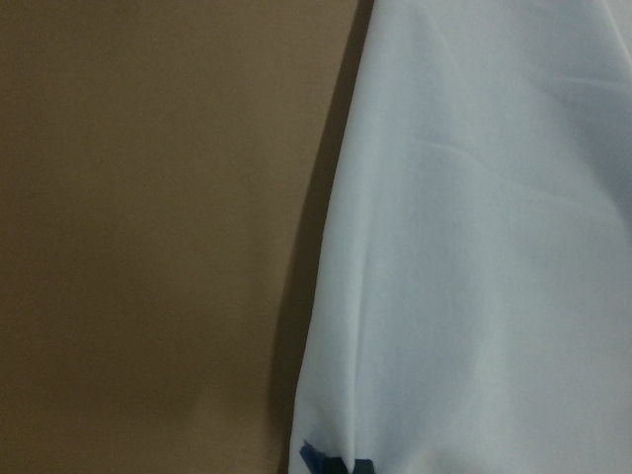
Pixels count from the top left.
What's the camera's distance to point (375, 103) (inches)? Roughly 7.3 in from the viewpoint.
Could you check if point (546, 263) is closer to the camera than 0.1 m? no
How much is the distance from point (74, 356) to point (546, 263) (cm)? Straight line: 19.5 cm.
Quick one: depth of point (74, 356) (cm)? 14.6 cm.
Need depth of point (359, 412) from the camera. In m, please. Looks like 0.165 m.
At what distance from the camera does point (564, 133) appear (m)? About 0.219 m from the camera.
